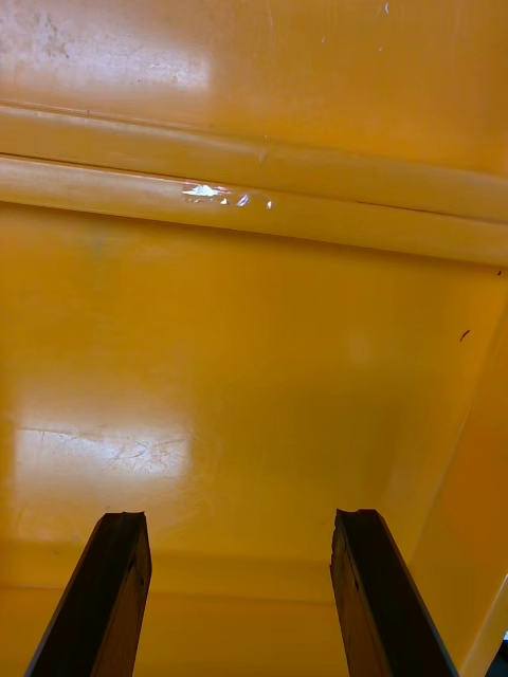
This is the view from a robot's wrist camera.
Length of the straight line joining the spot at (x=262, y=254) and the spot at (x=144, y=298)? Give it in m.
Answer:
0.066 m
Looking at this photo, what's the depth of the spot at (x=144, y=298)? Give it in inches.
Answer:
8.6 in
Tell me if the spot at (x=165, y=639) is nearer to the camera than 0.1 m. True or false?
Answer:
false
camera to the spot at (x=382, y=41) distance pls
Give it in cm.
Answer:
18.4 cm
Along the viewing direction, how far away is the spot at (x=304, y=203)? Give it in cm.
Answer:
14.5 cm
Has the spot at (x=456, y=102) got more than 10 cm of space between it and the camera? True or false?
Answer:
true
